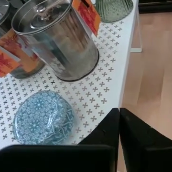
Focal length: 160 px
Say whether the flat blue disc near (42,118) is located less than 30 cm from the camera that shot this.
yes
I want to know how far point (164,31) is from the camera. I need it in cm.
It's roughly 41.7 cm from the lens.
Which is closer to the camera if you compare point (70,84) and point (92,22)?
Point (92,22), by the look of it.
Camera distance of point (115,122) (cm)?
7.9 cm.
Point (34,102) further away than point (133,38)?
no
